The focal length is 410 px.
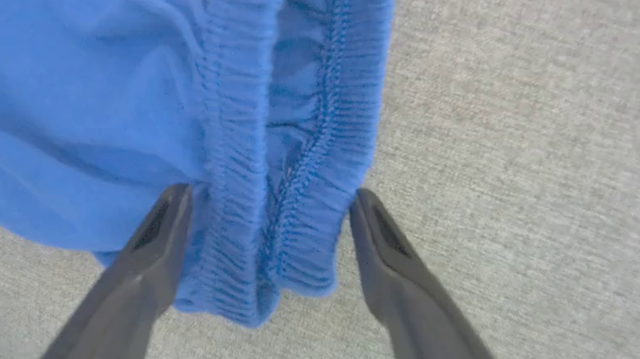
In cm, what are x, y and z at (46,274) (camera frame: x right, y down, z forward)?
(-10.5, 3.7, 14.4)

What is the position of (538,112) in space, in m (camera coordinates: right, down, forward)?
(0.061, -0.019, 0.126)

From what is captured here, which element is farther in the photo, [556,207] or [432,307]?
[556,207]

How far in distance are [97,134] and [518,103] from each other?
0.12m

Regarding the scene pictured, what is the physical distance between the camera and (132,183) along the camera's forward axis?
0.11 metres

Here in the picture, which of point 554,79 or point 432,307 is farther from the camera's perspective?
point 554,79

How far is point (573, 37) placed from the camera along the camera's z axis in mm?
124

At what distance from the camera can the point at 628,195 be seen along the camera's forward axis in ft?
0.42

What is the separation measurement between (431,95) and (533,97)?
2.8 cm

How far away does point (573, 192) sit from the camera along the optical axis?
128mm

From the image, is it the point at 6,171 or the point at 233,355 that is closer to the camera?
the point at 6,171

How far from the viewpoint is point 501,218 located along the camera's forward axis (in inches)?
5.10

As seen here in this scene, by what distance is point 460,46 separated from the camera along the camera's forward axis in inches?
4.92

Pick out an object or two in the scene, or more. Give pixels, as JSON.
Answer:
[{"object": "gathered waistband", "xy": [355, 73]}]

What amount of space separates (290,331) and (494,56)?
10.5 centimetres

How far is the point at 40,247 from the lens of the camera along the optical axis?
5.62 inches

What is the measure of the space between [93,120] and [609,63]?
14.7cm

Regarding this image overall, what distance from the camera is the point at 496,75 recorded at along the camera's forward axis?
0.411 feet
